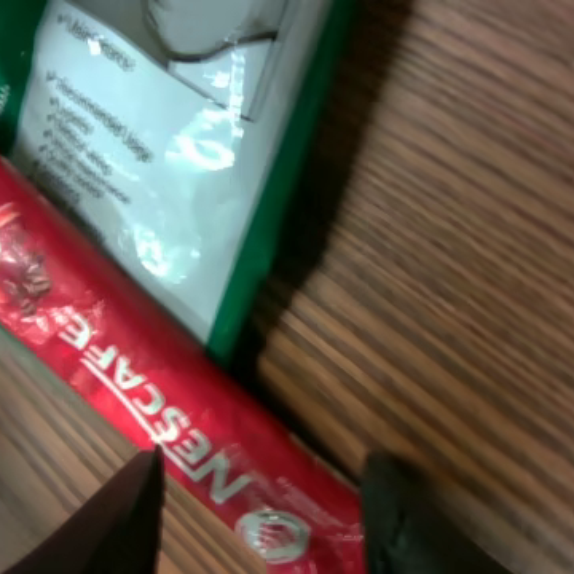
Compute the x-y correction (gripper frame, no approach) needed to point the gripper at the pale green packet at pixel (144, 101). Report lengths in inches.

0.8 inches to the left; 2.5 inches up

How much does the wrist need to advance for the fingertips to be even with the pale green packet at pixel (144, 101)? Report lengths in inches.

0.8 inches

